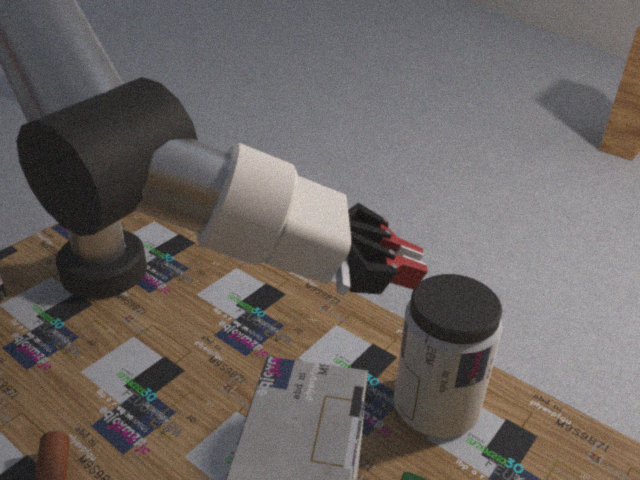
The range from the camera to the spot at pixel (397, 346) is 0.684 metres.
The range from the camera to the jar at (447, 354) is 0.523 metres.
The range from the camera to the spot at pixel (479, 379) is 0.548 metres.
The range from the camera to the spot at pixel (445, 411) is 0.563 metres.
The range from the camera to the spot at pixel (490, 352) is 0.534 metres.
